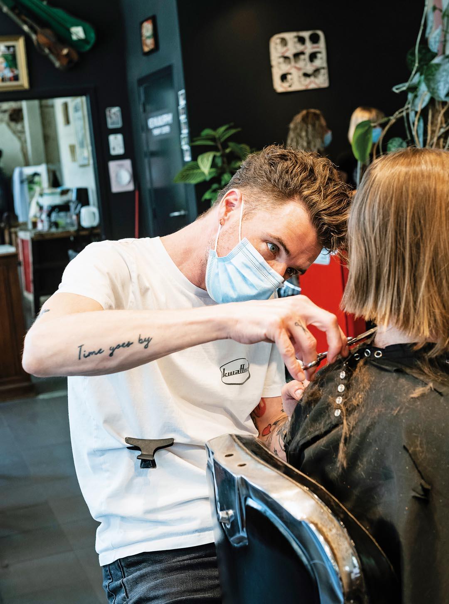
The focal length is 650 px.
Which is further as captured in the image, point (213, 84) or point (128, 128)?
point (128, 128)

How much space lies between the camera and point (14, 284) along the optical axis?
18.0ft

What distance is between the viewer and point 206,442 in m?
1.08

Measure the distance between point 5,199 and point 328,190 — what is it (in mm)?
10333

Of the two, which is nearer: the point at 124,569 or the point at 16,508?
the point at 124,569

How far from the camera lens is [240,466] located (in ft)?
3.16

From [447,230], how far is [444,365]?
8.4 inches

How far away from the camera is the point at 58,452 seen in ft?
13.7

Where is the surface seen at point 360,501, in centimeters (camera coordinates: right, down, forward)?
(22, 32, 105)

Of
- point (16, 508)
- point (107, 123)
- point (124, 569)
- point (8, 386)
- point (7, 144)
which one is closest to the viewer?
point (124, 569)

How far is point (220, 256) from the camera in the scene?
1549mm

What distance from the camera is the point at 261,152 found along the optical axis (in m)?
1.66

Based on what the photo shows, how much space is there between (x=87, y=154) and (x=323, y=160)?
8.16 m

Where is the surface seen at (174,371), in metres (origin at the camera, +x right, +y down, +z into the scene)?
(-0.11, 0.16, 1.48)

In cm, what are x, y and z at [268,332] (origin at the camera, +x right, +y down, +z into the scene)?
(7, 5, 101)

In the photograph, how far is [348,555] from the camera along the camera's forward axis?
0.83 meters

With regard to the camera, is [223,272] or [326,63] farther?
[326,63]

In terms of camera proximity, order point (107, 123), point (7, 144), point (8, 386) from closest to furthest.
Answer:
point (8, 386) < point (107, 123) < point (7, 144)

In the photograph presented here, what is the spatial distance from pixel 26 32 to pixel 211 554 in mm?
6796

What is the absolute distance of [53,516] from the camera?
3357 millimetres

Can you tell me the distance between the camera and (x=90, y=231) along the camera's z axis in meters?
7.86

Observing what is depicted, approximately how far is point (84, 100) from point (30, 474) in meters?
6.23

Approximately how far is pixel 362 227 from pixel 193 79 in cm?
539
